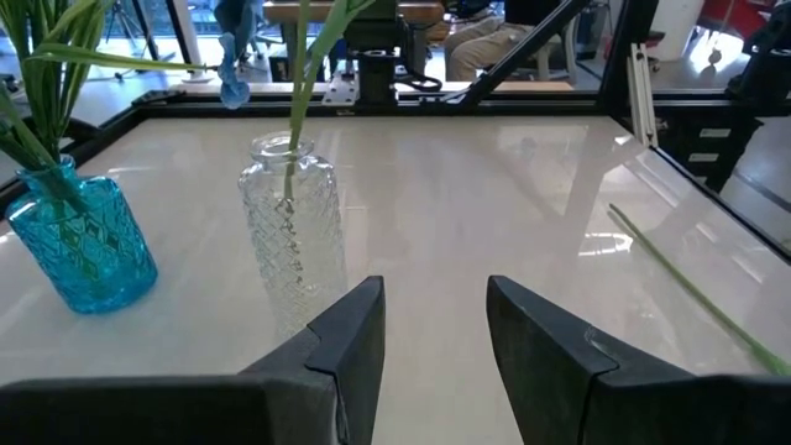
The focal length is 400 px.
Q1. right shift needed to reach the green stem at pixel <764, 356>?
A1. yes

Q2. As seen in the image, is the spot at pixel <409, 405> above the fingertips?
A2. No.

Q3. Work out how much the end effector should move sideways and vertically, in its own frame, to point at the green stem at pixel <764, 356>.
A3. Right: 9.2 inches and down: 4.6 inches.

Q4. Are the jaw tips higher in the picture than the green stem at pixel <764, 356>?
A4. Yes.

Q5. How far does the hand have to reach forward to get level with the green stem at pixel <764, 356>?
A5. 4.9 inches.

